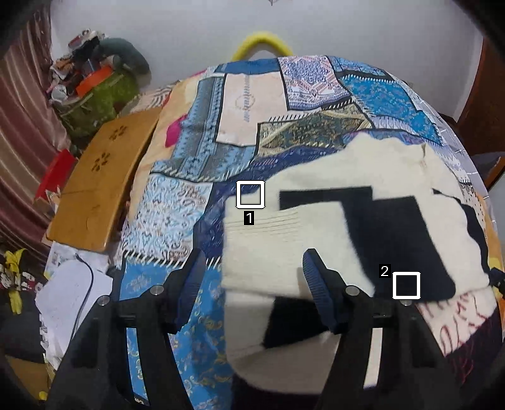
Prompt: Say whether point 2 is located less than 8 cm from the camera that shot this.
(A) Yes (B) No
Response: B

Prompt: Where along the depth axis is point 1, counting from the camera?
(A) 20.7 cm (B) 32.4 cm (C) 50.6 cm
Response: A

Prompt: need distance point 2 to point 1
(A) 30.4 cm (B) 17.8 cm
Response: B

